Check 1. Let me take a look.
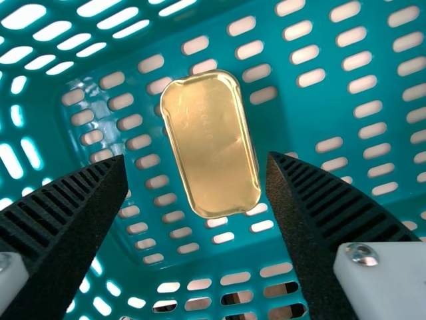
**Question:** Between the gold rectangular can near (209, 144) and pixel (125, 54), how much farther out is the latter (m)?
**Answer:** 0.035

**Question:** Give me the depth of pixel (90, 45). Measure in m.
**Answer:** 0.171

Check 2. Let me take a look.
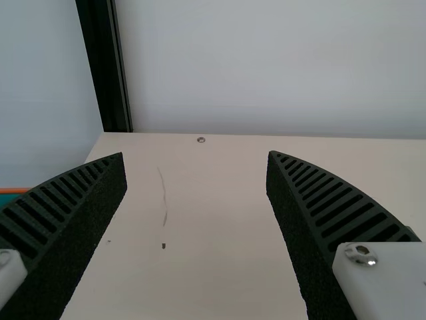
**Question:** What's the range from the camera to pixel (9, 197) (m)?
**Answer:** 0.382

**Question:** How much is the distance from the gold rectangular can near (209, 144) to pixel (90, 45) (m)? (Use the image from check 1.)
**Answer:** 0.103

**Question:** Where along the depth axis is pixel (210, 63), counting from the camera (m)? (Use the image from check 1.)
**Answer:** 0.200

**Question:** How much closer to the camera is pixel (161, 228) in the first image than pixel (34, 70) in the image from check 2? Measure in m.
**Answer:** 0.183

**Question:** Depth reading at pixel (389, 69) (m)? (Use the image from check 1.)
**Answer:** 0.192

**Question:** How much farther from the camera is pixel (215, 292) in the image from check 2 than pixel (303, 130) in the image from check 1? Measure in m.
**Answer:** 0.033

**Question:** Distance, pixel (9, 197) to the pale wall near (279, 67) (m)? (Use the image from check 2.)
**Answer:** 0.470

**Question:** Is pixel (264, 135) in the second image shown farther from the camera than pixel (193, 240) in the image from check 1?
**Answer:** Yes.

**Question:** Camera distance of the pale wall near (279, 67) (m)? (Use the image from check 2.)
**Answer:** 0.440

